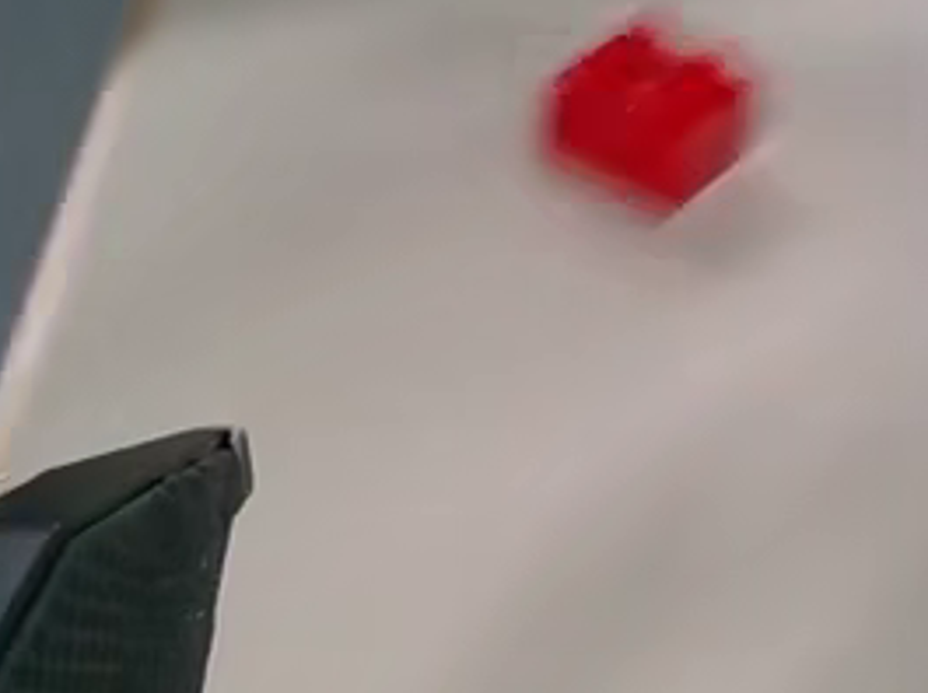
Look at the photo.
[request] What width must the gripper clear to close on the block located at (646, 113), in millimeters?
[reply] Around 38 mm across.
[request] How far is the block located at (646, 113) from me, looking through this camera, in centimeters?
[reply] The camera is 26 cm from the block located at (646, 113).
